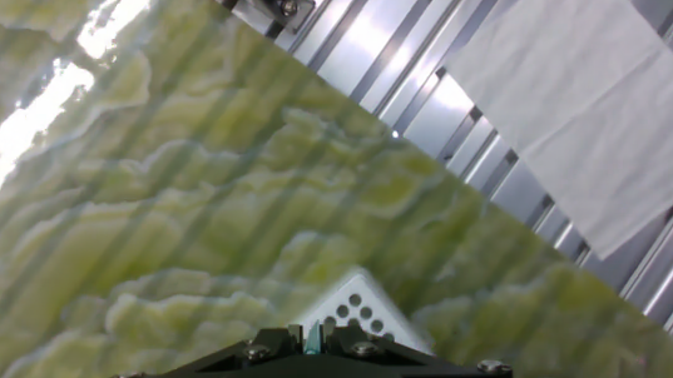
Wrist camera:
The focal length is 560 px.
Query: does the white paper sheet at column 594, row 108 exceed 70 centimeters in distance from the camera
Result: no
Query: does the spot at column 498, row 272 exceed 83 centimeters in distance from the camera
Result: no
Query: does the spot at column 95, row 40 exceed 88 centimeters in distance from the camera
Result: no
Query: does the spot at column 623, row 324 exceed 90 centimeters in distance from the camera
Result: no
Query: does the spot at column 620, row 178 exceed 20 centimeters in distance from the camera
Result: yes
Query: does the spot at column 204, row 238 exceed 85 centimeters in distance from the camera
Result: no
